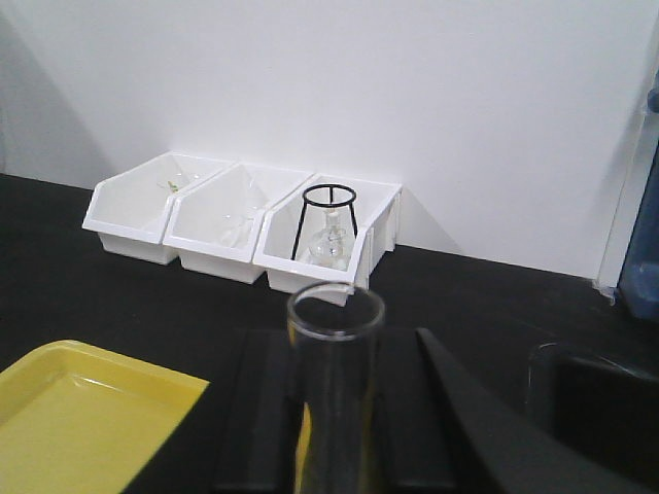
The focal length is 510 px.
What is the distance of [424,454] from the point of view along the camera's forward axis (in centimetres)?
7.7

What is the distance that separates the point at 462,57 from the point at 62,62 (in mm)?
769

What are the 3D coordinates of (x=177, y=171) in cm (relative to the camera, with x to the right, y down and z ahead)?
(-29.4, -11.5, 99.2)

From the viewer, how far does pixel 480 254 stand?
840mm

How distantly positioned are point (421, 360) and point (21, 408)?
0.603 m

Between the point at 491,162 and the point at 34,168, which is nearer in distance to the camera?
the point at 491,162

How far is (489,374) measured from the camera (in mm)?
599

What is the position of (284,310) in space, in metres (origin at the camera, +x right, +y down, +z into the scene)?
(-0.061, 0.110, 0.694)

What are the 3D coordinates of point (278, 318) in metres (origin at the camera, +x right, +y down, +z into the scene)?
(-0.069, 0.121, 0.695)

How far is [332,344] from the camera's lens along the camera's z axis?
0.298 ft

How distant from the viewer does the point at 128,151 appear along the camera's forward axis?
1.041 meters

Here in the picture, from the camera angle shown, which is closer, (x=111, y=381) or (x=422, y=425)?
(x=422, y=425)

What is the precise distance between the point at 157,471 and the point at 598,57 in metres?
0.747

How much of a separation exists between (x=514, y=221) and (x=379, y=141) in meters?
0.247

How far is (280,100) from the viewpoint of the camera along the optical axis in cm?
86.1

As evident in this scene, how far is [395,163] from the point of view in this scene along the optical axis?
2.725 ft

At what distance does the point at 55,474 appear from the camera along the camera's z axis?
485mm

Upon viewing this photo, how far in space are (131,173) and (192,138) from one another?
13.2 cm

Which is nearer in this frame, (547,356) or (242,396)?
(242,396)

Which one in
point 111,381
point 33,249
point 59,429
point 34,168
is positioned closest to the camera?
point 59,429

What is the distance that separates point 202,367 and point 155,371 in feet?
0.213

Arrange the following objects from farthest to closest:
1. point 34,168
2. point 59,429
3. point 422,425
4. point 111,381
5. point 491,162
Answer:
point 34,168 > point 491,162 > point 111,381 > point 59,429 > point 422,425

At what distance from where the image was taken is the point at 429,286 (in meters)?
0.768
